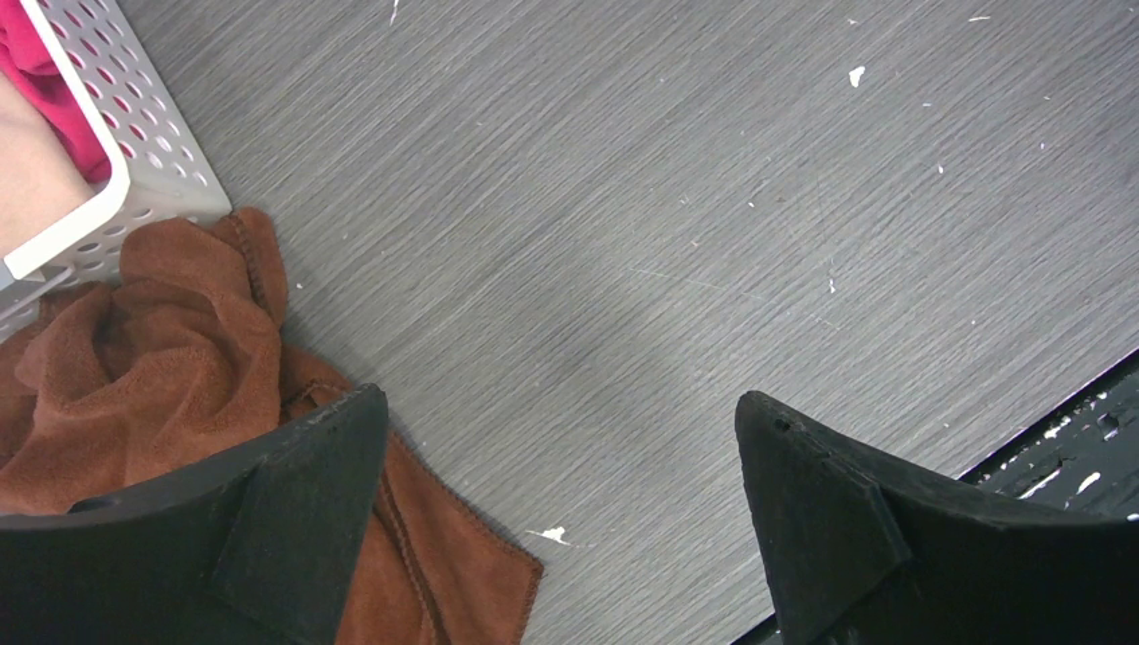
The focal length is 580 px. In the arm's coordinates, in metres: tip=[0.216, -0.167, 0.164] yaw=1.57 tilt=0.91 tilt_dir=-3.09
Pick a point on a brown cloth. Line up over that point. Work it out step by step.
Brown cloth: at (152, 375)
Spot straight below the gripper: (584, 370)
Offset right in the image ≈ -0.180 m
Offset up in the image ≈ 0.001 m
Image right, in the arm's axes = (cos(yaw), sin(yaw)) = (cos(1.57), sin(1.57)) = (0.001, 1.000)
Image up, in the arm's axes = (-sin(yaw), cos(yaw)) = (-1.000, 0.001)
Move = offset right × image right + offset up × image up = -0.180 × (0.001, 1.000) + 0.001 × (-1.000, 0.001) = (-0.001, -0.180) m
New position = tip + move = (0.216, -0.167) + (-0.001, -0.180) = (0.215, -0.347) m
Distance to move = √((-0.001)² + (-0.180)²) = 0.180 m
Lined up already (within 0.02 m)? 0.180 ≥ 0.02, so no
